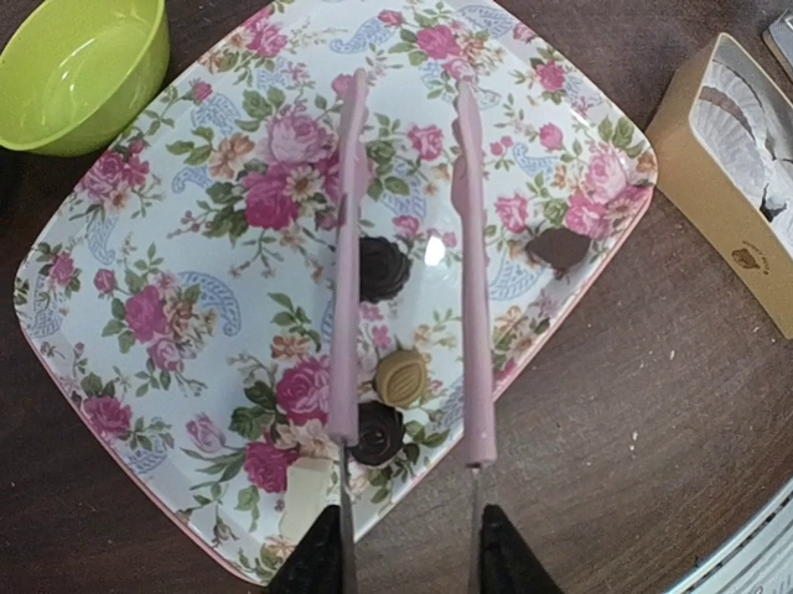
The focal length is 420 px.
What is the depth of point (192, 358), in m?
0.17
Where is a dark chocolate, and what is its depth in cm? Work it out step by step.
Location: (384, 262)
Edge pixels: (385, 238), (385, 300)
Size in the image = 300 − 238 = 62 px
Physical size ≈ 2.7 cm
Depth = focal length × physical size ÷ size in the image = 420 × 2.7 ÷ 62 = 18.3 cm
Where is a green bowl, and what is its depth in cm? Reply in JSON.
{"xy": [83, 64], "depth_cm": 16.9}
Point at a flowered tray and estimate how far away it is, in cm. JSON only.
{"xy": [171, 296], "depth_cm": 17.3}
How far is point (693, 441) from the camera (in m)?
0.20
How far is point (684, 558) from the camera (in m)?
0.20
